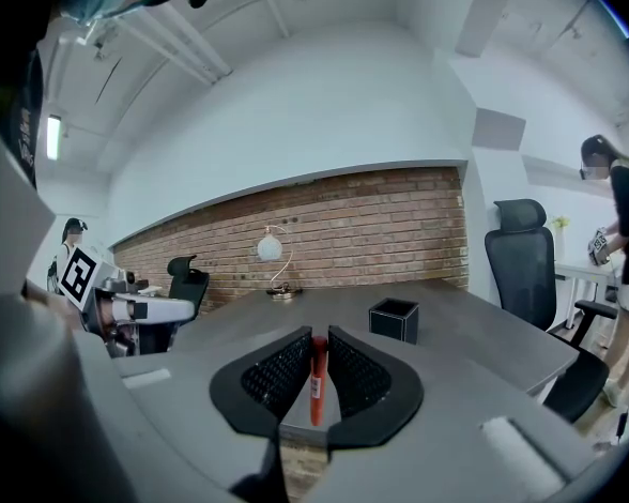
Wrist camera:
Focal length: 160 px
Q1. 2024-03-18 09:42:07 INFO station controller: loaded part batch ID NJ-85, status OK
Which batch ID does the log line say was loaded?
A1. The log line says batch ID NJ-85 was loaded.

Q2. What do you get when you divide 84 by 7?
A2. Dividing 84 by 7 gives 12.

Q3. Please estimate how far the black pen holder located at column 395, row 319 lies from the spot at pixel column 279, row 237.
A3. It comes to 34.6 inches.

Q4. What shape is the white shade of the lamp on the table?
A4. Round

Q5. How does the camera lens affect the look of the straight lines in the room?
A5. The wide-angle lens makes them look curved and distorted.

Q6. Which one's nearer, the spot at pixel column 280, row 107 or the spot at pixel column 225, row 232?
A6. The spot at pixel column 280, row 107 is closer to the camera.

Q7. Check whether the distance from the camera to the spot at pixel column 196, row 132 exceeds 20 inches. Write 1 for yes and 0 for no.
A7. 1

Q8. I need to know which of the spot at pixel column 422, row 119 and the black pen holder located at column 395, row 319 is farther from the camera.
A8. The spot at pixel column 422, row 119 lies farther out.

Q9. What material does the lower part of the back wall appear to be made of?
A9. Reddish-brown brick

